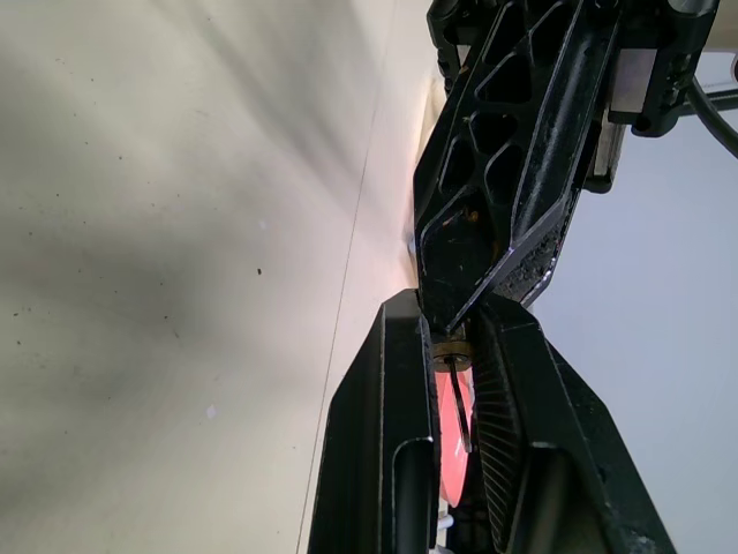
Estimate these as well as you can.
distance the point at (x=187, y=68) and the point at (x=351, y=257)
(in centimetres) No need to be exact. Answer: 16
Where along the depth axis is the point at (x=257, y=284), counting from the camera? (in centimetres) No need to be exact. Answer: 19
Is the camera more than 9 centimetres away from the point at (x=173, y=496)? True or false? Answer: true
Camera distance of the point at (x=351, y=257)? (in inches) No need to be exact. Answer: 11
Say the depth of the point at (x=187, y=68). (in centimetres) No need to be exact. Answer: 16
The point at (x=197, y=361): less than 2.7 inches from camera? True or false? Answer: false
